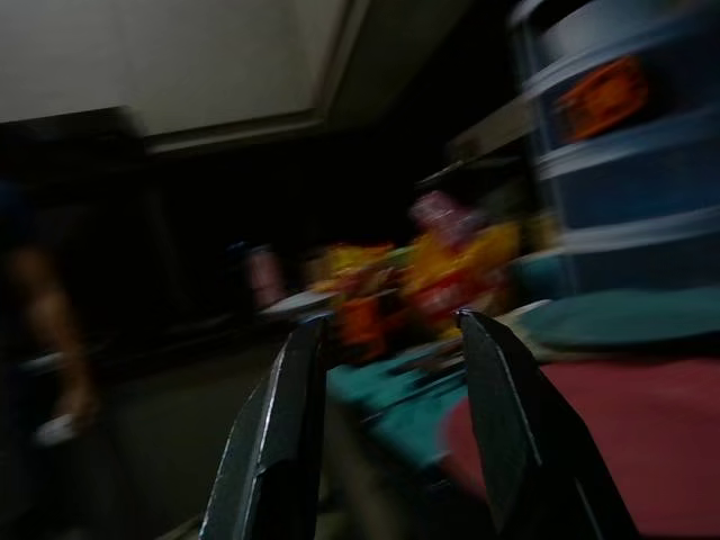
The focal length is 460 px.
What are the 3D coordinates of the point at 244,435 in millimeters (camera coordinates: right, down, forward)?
(-18, 27, 72)

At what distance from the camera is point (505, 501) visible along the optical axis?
0.232 feet

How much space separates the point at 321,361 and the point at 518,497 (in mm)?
41

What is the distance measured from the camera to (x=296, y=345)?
0.294ft

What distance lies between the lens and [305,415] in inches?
2.89

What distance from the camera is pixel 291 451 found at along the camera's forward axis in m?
0.065

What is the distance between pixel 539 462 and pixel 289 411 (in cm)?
3.8

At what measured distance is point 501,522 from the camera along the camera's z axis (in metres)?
0.071

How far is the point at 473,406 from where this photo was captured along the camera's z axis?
0.096m

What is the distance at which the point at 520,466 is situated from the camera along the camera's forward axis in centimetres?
6.8

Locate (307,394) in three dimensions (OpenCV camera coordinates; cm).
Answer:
(-0.9, 2.2, 7.8)

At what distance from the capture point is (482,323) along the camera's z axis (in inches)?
3.91

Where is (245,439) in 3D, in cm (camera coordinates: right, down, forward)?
(-1.7, 2.8, 7.1)

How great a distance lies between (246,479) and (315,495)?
1.6 centimetres

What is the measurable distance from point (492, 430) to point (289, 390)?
0.121ft

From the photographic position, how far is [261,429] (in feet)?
0.231
